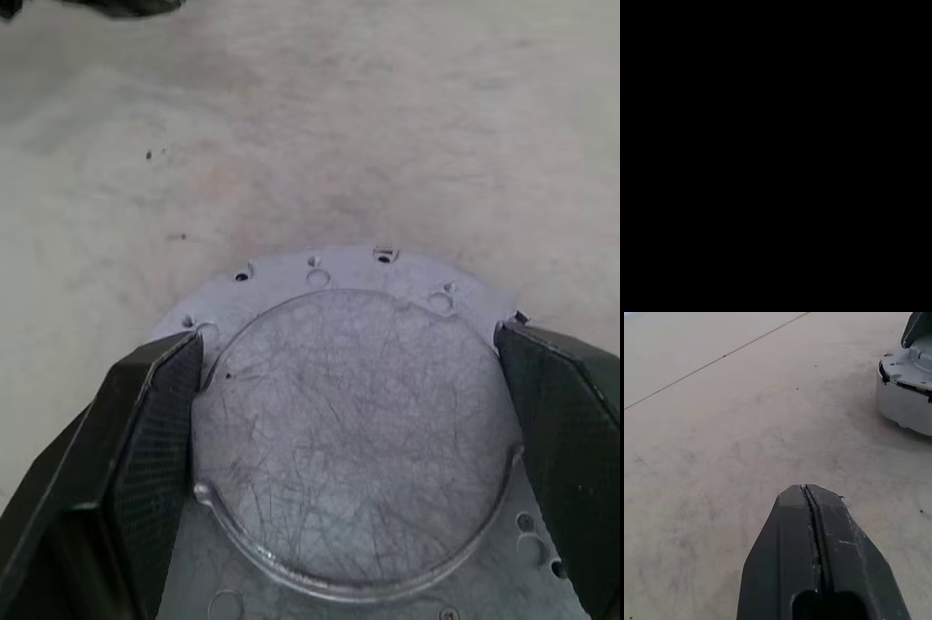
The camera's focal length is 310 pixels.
distance from pixel (638, 457) to pixel (928, 381)?
A: 20 centimetres B: 29 centimetres C: 13 centimetres D: 9 centimetres
Answer: A
Say the depth of pixel (791, 455).
A: 19 centimetres B: 34 centimetres
Answer: A
Which sits further from the lens, pixel (715, 432) or pixel (918, 565)?
A: pixel (715, 432) B: pixel (918, 565)
Answer: A
Find the distance between pixel (638, 457) and the camera.
A: 141 centimetres B: 76 centimetres C: 41 centimetres D: 22 centimetres
Answer: D
How far is pixel (822, 501) from where the picture was taken?
A: 8 centimetres B: 4 centimetres
Answer: A
